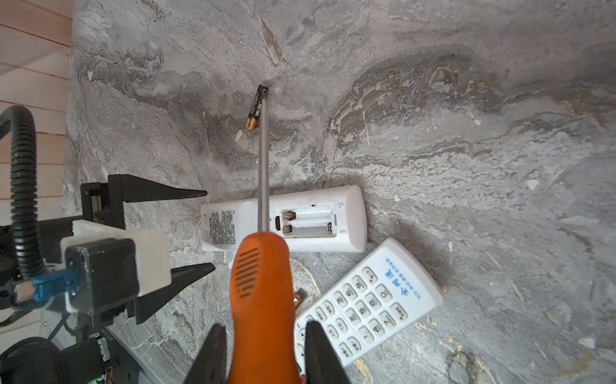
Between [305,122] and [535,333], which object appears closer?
[535,333]

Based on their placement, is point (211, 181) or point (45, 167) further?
point (45, 167)

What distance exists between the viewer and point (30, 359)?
1.150 ft

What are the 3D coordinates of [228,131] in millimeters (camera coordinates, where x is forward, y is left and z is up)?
(309, 91, 64)

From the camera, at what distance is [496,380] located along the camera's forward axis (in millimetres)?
213

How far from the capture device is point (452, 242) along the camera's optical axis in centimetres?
21.9

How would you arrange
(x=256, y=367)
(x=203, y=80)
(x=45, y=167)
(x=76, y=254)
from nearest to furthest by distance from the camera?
(x=256, y=367), (x=76, y=254), (x=203, y=80), (x=45, y=167)

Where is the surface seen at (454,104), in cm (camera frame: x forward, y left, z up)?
(21.3, -9.8, 5.7)

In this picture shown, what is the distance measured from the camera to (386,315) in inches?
8.62

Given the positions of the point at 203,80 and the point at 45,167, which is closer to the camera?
the point at 203,80

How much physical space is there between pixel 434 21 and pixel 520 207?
129 millimetres

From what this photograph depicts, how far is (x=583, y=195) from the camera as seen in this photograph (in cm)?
18.9

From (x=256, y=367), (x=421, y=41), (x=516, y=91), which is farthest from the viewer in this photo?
(x=421, y=41)

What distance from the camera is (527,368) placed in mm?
206

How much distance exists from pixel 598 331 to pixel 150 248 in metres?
0.25

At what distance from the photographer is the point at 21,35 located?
474 millimetres

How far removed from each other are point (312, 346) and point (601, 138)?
0.20 meters

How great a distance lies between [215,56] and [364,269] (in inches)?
10.48

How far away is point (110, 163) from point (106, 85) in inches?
4.94

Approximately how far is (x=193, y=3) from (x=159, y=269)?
0.32 metres

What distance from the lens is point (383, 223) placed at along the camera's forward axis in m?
0.24

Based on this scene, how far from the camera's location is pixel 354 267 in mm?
229

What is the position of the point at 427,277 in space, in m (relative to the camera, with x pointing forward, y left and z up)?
(0.209, -0.076, -0.053)
